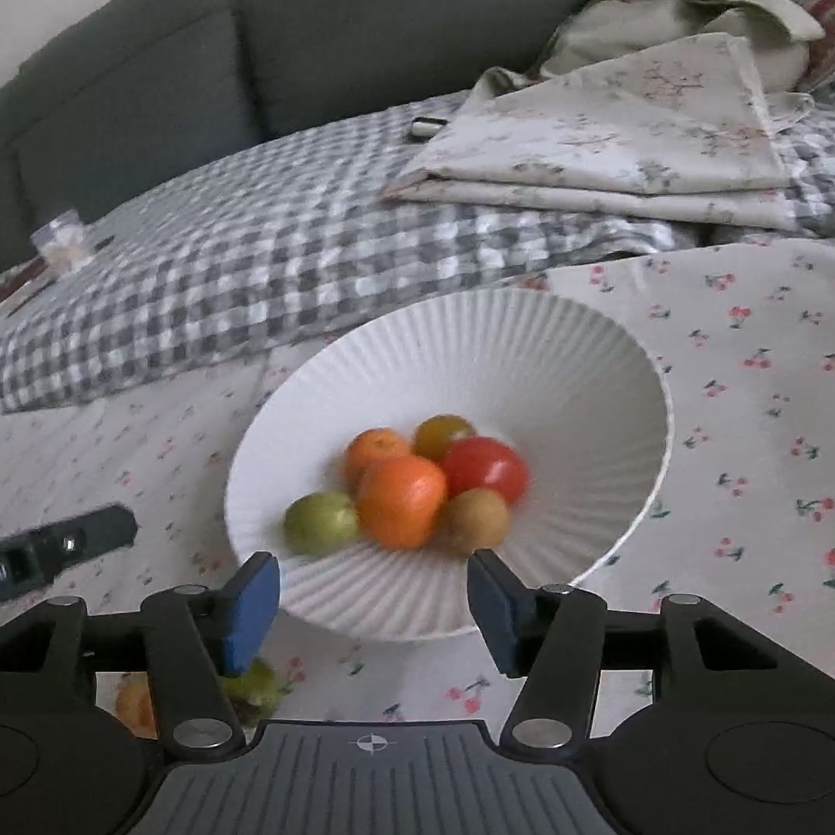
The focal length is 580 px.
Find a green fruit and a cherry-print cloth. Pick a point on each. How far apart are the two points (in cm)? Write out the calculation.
Green fruit: pixel (320, 521), depth ≈ 24.1 cm
Cherry-print cloth: pixel (798, 433), depth ≈ 21.7 cm
Gap in the image plane ≈ 22.3 cm
Depth gap = 24.1 - 21.7 = 2.4 cm
Total distance = √(gap in the image plane² + depth gap²) = √(22.3² + 2.4²) = 22.4 cm
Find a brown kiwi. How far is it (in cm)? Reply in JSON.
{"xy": [477, 521], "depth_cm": 22.4}
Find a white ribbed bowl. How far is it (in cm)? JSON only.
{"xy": [573, 353], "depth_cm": 28.5}
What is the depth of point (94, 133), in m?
0.923
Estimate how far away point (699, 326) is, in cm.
29.0
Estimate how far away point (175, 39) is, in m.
0.818
